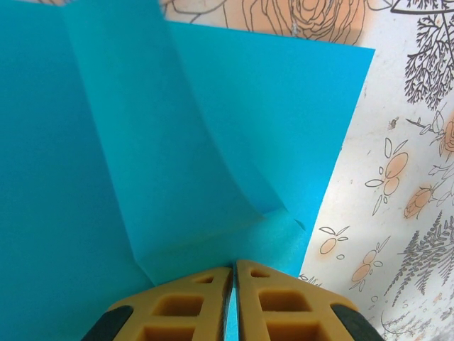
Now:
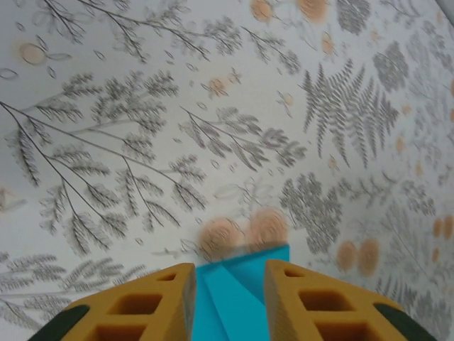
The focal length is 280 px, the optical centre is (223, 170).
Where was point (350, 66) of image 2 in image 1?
out of view
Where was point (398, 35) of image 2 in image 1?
out of view
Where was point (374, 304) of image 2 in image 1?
on the gripper
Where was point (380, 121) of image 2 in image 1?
out of view
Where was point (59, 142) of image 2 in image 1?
out of view
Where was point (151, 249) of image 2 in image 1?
out of view
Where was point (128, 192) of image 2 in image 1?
out of view
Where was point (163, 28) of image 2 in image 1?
out of view
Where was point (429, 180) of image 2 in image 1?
out of view
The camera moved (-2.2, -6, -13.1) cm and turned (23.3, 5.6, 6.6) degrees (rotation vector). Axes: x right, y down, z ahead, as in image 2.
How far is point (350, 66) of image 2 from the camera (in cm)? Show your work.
Same point in image 1: out of view, so can't triangulate
Depth by eye ≈ 25.6 cm
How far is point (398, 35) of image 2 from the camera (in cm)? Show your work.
Same point in image 1: out of view, so can't triangulate
Depth by eye ≈ 30.4 cm
